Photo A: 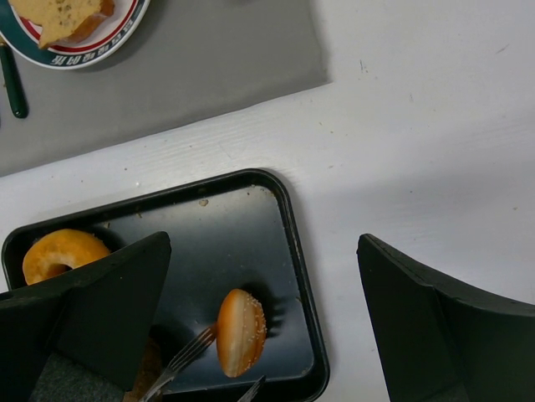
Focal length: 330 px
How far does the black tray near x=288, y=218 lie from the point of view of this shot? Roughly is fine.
313 mm
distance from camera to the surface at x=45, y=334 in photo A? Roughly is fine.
70 mm
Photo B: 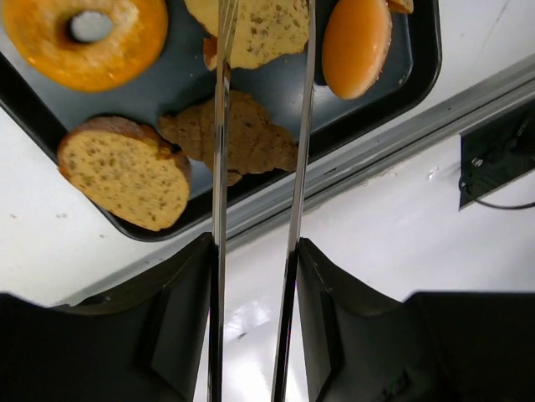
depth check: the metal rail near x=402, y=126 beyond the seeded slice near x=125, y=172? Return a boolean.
true
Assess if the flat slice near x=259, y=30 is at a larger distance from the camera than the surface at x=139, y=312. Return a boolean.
true
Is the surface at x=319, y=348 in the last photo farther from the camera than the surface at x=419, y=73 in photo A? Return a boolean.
false
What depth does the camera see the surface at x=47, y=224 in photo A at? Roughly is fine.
363 mm
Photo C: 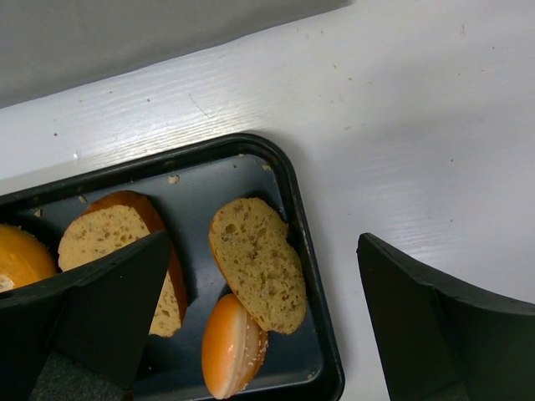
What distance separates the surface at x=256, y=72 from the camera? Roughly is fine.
231 mm
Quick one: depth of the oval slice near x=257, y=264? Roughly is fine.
231 mm
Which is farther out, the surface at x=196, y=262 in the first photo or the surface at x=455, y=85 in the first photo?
the surface at x=196, y=262 in the first photo
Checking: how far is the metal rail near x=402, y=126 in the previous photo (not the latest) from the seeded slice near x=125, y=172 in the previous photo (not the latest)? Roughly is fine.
286 mm
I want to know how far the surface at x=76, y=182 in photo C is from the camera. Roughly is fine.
237 mm
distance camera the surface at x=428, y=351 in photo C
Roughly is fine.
81 mm
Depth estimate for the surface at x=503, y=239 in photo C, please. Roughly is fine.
247 mm
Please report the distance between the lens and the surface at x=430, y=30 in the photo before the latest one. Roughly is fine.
292 mm
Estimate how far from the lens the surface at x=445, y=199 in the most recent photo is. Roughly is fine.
243 mm
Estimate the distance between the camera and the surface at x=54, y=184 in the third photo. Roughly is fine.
239 mm
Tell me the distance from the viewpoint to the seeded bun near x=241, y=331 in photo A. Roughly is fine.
302 mm
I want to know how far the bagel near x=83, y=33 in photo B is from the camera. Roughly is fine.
232 mm
